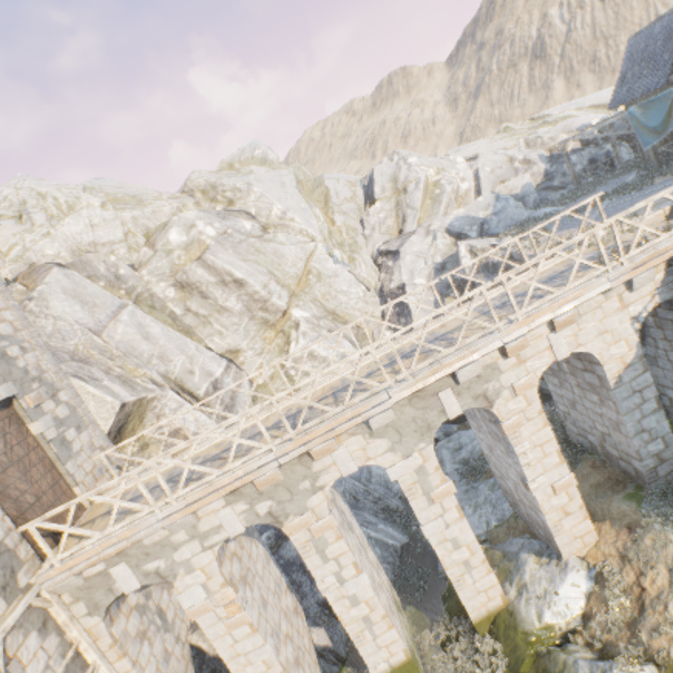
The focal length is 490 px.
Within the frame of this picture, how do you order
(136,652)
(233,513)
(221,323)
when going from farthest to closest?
(221,323)
(136,652)
(233,513)

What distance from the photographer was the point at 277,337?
89.0ft

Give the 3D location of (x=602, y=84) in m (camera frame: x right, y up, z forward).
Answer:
(38.14, 35.97, 69.50)

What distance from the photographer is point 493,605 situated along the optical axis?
12919 millimetres

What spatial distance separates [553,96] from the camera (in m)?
76.2

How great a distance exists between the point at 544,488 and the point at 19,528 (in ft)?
41.2

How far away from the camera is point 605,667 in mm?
9931

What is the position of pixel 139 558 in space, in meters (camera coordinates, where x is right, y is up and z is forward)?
(-4.63, -5.26, 11.84)

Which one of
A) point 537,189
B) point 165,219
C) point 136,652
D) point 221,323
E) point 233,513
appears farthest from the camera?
point 537,189

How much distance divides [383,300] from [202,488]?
65.9 ft

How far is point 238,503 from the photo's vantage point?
11870 mm

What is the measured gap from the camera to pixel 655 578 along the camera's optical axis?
11.2 m

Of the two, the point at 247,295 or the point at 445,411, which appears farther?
the point at 247,295

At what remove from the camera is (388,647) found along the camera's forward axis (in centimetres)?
1280

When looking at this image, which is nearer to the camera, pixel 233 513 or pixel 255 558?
pixel 233 513

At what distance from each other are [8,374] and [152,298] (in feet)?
39.0

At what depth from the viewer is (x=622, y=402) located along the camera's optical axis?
40.8 ft

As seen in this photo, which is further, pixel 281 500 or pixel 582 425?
pixel 582 425

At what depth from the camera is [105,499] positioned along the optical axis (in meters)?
11.3

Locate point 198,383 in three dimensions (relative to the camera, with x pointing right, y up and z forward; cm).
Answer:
(-636, -221, 2338)

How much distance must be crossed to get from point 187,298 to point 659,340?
21.7 m

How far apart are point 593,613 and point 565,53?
88671mm

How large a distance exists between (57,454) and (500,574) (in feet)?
44.4
